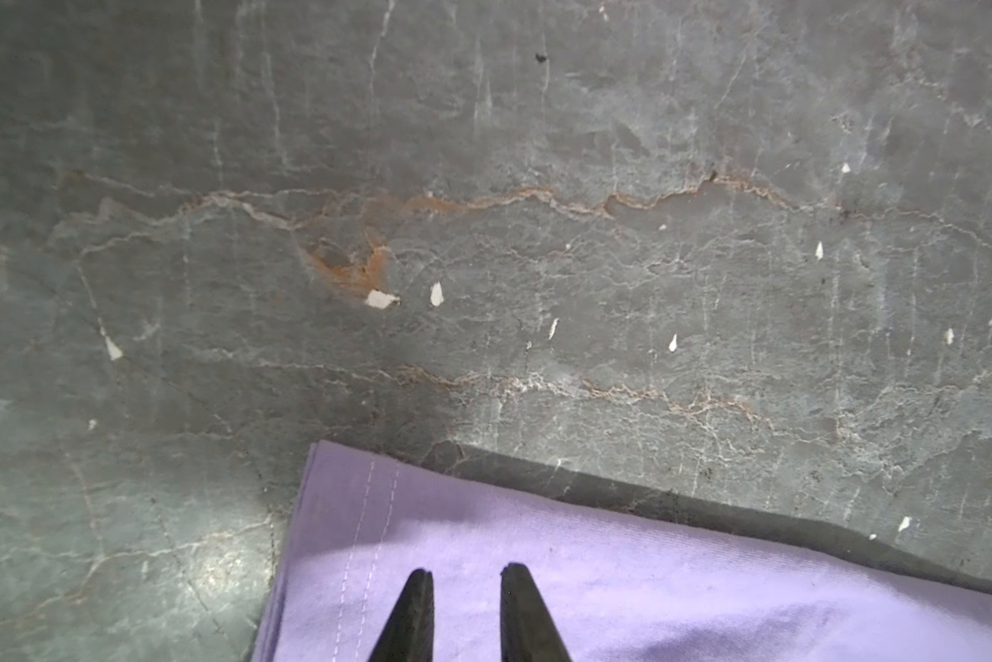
### What lateral correction lines the TCP up with the fabric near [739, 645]? (Unit: cm)
right 9.3 centimeters

### How much reach is still needed along the approach axis to get level with the fabric? (Unit: cm)
approx. 2.6 centimeters

### On the wrist camera, does the arm need to shift up or down to be pointed dead at the fabric?
down

